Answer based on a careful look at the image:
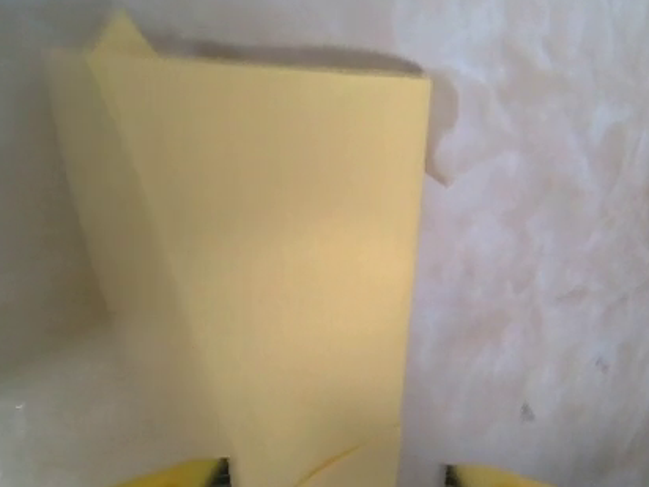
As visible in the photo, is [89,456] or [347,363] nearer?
[89,456]

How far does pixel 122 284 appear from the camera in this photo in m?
0.12

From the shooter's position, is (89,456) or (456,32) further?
(456,32)

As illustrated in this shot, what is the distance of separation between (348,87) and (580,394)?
0.580ft

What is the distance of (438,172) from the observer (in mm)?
165

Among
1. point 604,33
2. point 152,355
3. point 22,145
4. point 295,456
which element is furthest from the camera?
point 604,33

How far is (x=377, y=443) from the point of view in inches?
6.86

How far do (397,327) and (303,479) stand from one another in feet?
0.15

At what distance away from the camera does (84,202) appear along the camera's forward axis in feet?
0.36

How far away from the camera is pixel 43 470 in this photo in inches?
4.52

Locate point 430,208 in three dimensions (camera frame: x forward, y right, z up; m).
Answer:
(0.166, 0.028, 0.009)

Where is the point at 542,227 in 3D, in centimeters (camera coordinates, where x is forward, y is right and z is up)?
(20.3, 7.2, 0.5)

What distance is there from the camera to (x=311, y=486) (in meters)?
0.16

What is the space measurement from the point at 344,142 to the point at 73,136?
0.197ft

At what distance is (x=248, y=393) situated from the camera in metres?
0.14

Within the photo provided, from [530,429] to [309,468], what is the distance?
0.355 feet

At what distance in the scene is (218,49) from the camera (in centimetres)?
11.9

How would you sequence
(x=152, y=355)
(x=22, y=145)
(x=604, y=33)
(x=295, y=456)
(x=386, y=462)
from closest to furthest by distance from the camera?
(x=22, y=145), (x=152, y=355), (x=295, y=456), (x=386, y=462), (x=604, y=33)

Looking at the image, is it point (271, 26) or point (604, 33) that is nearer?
point (271, 26)

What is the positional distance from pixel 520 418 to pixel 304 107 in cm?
15.0

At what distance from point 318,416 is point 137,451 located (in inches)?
1.90

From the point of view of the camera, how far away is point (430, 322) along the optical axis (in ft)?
0.58

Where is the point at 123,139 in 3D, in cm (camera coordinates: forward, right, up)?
(11.1, -3.6, 1.8)
